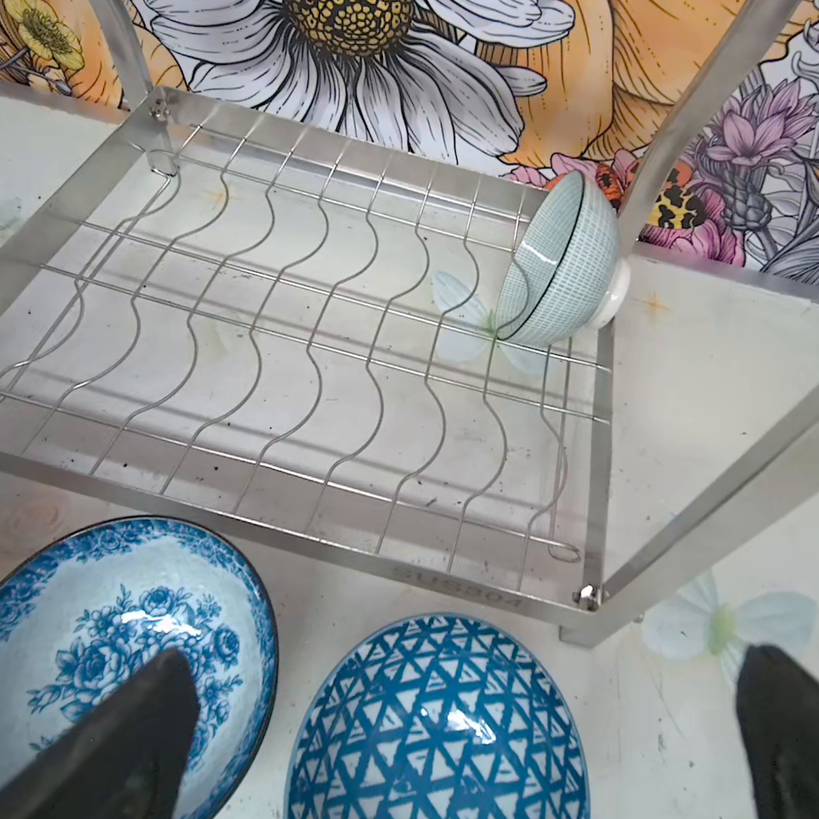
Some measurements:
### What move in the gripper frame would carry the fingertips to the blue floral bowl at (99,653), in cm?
left 16.3 centimetres, down 13.5 centimetres, forward 10.8 centimetres

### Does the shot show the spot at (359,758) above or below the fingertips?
below

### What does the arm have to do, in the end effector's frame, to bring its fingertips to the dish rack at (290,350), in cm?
left 12.1 centimetres, down 8.4 centimetres, forward 29.4 centimetres

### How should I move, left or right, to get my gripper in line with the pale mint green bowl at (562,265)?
right

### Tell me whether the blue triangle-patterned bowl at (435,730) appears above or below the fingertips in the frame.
below

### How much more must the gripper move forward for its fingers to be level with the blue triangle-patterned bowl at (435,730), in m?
0.083 metres

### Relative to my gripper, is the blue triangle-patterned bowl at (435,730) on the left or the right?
left

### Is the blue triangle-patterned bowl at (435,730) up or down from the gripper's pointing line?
down

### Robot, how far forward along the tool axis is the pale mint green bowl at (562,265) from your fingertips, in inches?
9.4 inches

